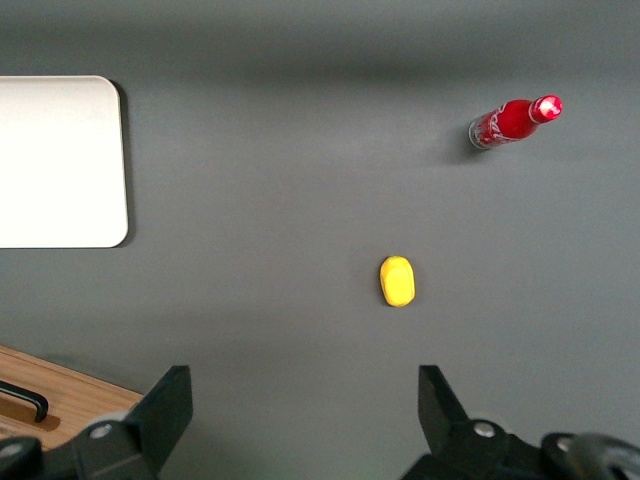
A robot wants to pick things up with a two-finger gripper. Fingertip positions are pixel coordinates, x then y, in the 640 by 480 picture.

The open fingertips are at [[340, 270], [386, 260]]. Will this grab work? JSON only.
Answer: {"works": false, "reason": "finger_hits_object"}

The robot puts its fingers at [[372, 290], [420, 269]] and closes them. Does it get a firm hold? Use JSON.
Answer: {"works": true}

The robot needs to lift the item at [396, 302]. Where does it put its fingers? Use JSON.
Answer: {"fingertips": [[373, 282], [416, 276]]}

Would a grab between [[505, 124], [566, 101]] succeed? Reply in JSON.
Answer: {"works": true}

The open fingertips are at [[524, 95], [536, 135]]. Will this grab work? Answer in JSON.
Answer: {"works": true}

